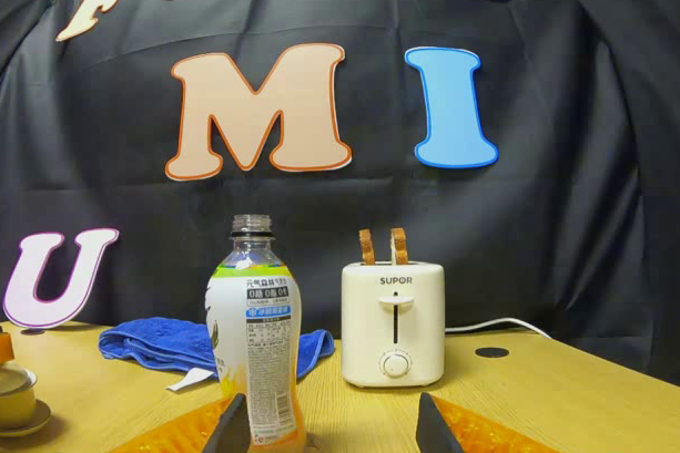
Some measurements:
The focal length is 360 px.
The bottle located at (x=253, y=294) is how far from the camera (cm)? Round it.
Looks like 21 centimetres.

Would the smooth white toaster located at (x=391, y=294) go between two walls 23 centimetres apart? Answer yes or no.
Yes.

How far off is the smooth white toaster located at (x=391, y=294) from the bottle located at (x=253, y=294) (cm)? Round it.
~23 centimetres

